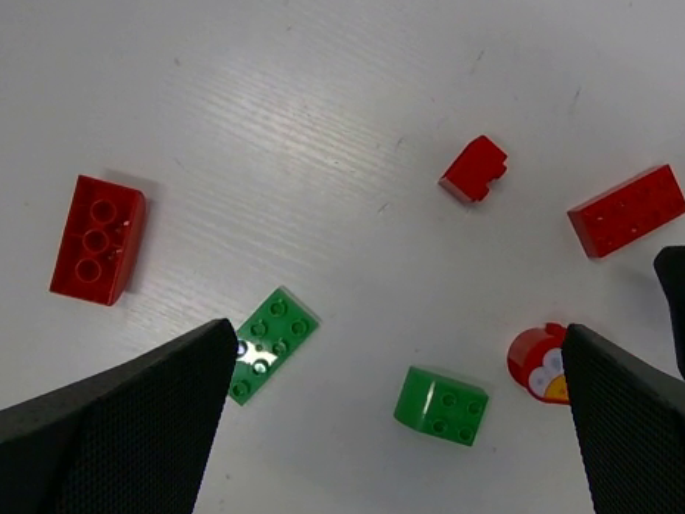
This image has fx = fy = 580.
(1) Suppose a calibration error shifted a marker from the green square brick at (444, 405) to the flat green brick at (271, 342). In which direction is the shift, left or right?
Solution: left
(2) If a tape measure were stretched from the flat green brick at (271, 342) to the green square brick at (444, 405), which way would it unroll in the image, right or left?
Solution: right
